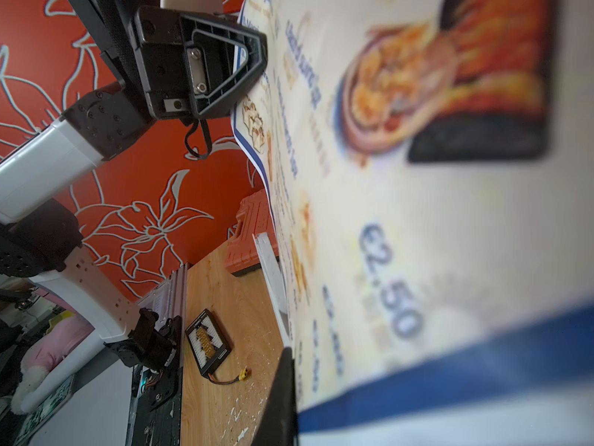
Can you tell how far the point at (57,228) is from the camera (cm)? Depth: 36.4 cm.
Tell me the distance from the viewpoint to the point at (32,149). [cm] Looks like 28.1 cm.
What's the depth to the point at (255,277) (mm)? Looks like 637 mm.
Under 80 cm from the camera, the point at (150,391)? yes
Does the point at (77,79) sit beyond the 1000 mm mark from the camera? no
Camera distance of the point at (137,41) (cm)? It's roughly 18.2 cm from the lens.
